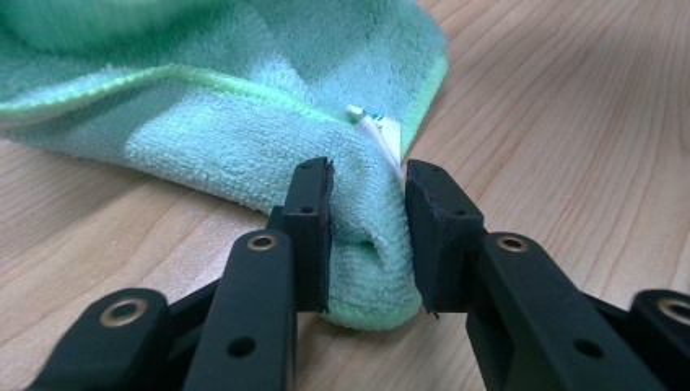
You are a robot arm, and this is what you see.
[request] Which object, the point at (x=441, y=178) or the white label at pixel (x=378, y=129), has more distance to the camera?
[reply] Probably the white label at pixel (x=378, y=129).
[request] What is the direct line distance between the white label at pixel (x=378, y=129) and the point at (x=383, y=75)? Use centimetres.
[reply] They're about 3 centimetres apart.
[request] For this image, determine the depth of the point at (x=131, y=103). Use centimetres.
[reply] Looks like 10 centimetres.
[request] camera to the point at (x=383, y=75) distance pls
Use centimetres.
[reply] I'd estimate 13 centimetres.
